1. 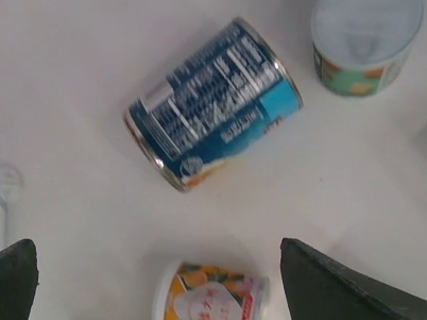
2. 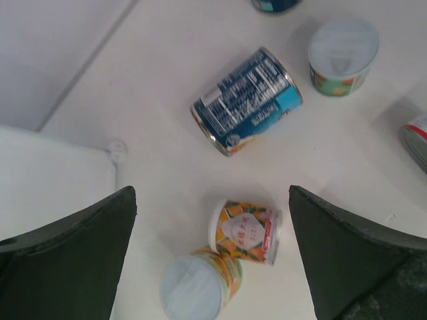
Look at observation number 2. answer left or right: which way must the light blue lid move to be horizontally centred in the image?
left

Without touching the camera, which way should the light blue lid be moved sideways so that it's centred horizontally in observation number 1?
left

